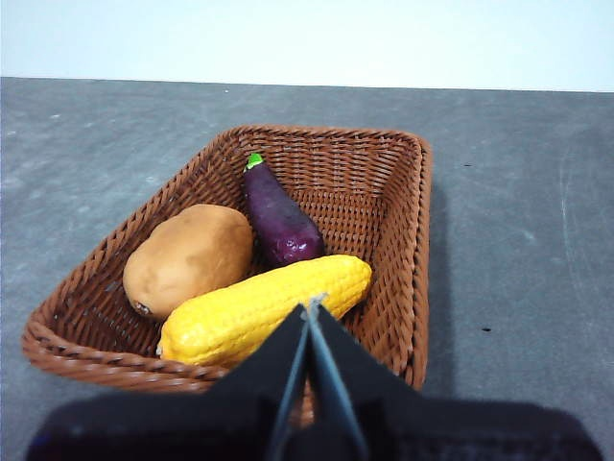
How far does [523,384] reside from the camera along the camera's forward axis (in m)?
0.247

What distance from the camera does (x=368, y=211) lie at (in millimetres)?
384

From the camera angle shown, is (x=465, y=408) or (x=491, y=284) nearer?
(x=465, y=408)

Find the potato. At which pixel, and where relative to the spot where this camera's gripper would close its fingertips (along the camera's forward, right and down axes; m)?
(189, 257), offset (0.110, -0.070, -0.010)

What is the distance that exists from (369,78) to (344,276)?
0.521 m

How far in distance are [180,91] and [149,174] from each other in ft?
0.999

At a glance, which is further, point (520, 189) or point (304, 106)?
point (304, 106)

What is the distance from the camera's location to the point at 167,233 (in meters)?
0.258

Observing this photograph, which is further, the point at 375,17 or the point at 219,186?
the point at 375,17

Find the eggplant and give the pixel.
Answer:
[279, 221]

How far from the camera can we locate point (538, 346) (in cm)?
26.9

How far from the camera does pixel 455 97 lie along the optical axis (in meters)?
0.651

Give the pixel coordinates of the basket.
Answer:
(116, 351)

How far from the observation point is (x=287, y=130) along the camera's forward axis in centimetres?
40.2

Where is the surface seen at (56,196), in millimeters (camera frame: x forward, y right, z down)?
(438, -260, -33)

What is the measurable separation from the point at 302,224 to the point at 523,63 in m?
0.532

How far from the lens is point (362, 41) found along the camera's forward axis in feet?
2.202

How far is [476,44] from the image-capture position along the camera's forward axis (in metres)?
0.641

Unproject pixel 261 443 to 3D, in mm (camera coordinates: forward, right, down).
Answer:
(61, -7, 30)

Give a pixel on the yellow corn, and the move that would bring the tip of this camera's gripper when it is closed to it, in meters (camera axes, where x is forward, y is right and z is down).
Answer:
(260, 307), offset (0.095, -0.029, 0.016)

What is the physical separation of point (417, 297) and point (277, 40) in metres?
0.596
